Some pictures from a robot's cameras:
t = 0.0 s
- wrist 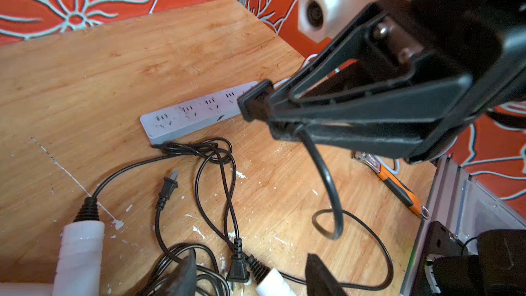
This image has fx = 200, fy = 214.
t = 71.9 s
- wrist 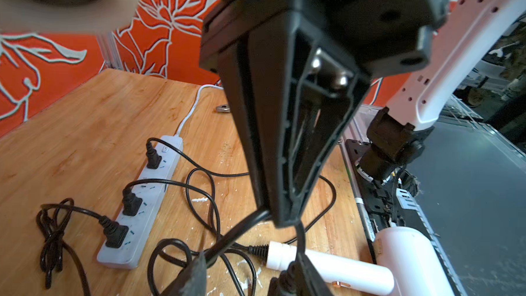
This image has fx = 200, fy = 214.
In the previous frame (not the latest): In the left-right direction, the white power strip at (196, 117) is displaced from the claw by 0.089 metres left.
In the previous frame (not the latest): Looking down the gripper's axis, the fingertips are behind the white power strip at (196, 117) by 0.254 metres.
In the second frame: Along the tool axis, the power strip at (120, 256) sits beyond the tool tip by 0.106 metres.
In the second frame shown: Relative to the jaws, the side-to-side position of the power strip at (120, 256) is 0.165 metres left.
